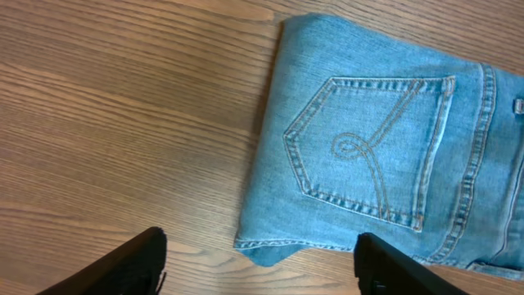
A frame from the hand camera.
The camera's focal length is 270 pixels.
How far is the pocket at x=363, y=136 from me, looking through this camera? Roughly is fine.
That's 0.24 meters.

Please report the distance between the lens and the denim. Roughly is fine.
It's 0.24 meters away.

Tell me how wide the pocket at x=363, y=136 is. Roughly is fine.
Looks like 0.14 meters.

